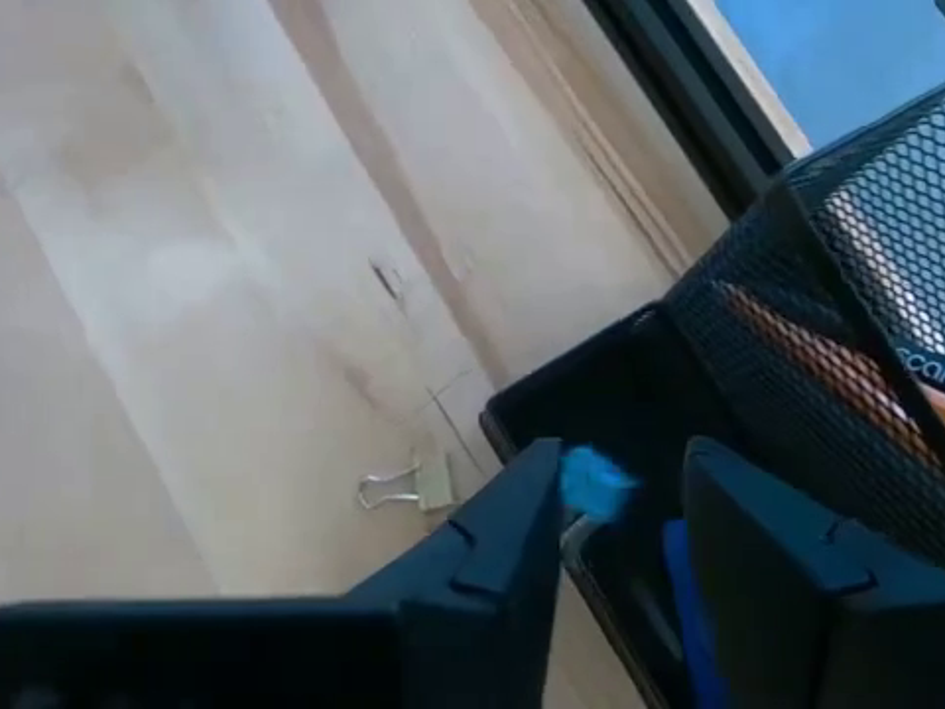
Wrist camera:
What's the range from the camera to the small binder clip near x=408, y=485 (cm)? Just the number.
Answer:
17.4
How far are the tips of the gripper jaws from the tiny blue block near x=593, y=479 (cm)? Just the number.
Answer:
7.3
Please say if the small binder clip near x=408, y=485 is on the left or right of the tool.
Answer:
left
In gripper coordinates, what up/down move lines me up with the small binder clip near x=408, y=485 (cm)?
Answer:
down by 3.8
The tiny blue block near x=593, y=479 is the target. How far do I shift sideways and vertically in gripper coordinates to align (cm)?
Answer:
left by 0.4 and down by 4.0
